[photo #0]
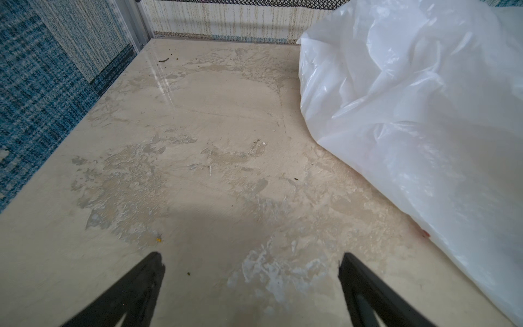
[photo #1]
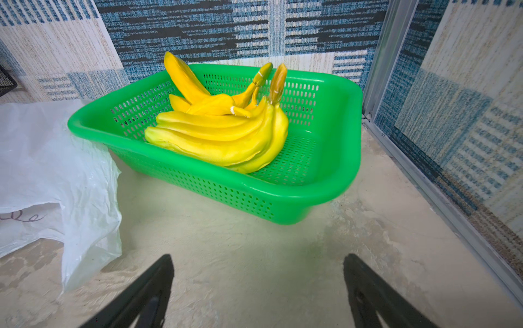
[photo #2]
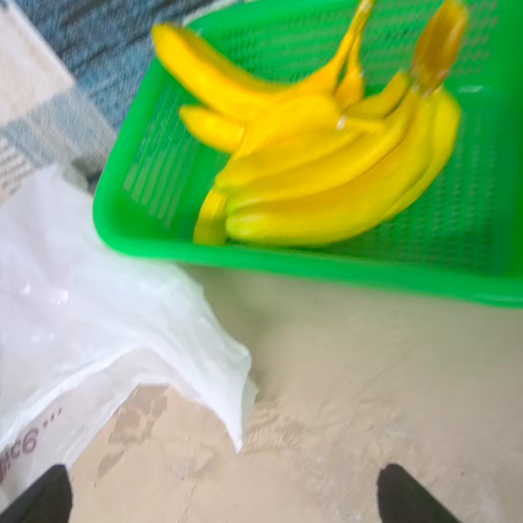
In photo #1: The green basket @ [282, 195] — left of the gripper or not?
no
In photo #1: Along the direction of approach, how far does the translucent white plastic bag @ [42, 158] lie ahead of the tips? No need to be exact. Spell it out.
one hundred twenty-eight millimetres
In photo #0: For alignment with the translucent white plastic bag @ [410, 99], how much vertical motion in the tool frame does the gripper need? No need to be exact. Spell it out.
up sixty-two millimetres
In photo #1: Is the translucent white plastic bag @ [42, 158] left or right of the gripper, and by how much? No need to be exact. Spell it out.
left two hundred fifty-three millimetres
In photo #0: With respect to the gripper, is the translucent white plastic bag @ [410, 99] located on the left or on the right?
right
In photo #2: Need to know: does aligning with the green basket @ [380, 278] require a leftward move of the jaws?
no
